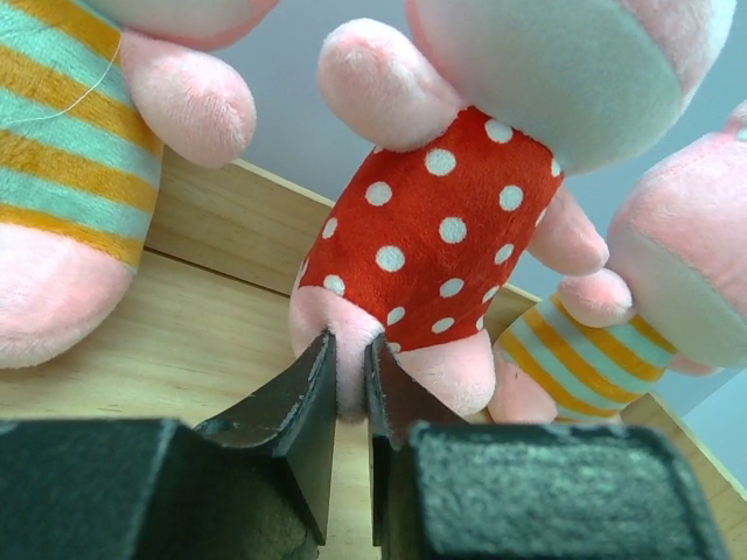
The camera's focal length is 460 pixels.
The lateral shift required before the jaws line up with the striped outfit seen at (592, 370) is 11.5 cm right.
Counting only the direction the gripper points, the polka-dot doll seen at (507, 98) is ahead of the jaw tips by 3.5 cm.
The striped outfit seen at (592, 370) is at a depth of 22.8 cm.
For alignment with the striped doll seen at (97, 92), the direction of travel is left.
